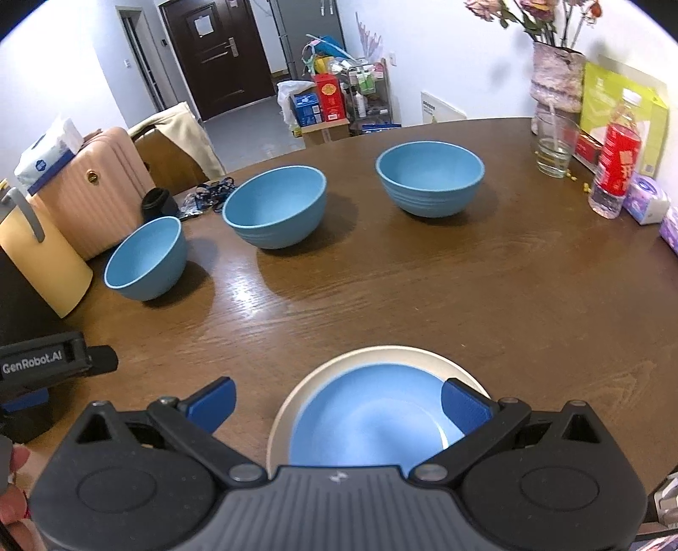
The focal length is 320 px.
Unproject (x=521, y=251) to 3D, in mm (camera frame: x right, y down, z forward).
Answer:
(240, -70, 364)

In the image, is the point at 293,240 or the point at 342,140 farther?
the point at 342,140

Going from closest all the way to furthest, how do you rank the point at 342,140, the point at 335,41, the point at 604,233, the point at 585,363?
the point at 585,363 < the point at 604,233 < the point at 342,140 < the point at 335,41

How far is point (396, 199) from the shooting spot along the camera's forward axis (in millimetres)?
402

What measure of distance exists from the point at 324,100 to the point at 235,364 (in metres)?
1.83

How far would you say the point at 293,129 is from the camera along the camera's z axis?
2301 mm

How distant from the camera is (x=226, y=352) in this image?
0.35 meters

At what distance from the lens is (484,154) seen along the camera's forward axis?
0.53 metres

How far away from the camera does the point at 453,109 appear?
1092mm

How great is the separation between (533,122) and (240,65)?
15.065 feet

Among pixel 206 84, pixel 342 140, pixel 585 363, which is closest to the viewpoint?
pixel 585 363

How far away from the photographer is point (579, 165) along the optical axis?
0.47 meters

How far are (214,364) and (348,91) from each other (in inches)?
76.46

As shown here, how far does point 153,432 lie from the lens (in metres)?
0.08

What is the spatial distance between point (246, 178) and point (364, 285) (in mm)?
415

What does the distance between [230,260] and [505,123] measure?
2.364 ft

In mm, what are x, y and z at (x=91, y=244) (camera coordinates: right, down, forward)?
(-558, -135, 531)

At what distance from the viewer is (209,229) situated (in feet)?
1.71

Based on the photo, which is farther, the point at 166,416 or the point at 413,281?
the point at 413,281

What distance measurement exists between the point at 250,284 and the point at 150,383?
191 mm

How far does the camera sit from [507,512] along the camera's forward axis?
0.133 feet

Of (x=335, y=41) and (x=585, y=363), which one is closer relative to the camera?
(x=585, y=363)

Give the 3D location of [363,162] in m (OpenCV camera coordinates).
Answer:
(0.043, -0.275, 0.563)
